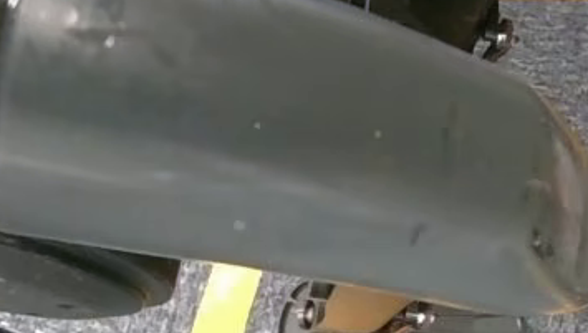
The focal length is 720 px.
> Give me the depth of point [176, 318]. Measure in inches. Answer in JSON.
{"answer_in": 33.3}
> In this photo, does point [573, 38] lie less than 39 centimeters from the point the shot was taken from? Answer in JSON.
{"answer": false}
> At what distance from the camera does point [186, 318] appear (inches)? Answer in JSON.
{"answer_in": 33.1}
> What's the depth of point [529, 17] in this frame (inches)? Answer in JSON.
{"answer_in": 32.5}
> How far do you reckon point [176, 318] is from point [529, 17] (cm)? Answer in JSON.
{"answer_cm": 54.3}
